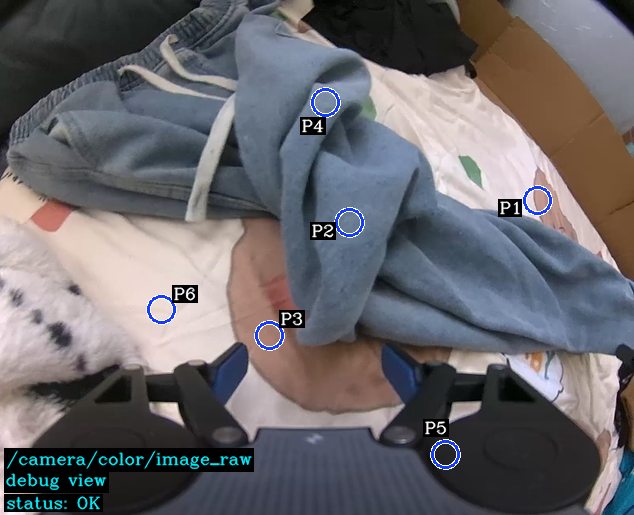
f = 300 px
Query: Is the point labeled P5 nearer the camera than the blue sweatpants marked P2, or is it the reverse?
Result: point labeled P5
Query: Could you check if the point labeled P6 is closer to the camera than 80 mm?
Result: no
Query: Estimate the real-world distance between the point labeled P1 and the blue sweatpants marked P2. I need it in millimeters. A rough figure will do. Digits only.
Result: 440
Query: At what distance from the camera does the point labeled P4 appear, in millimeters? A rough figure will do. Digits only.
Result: 148
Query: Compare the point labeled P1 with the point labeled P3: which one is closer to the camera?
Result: point labeled P3
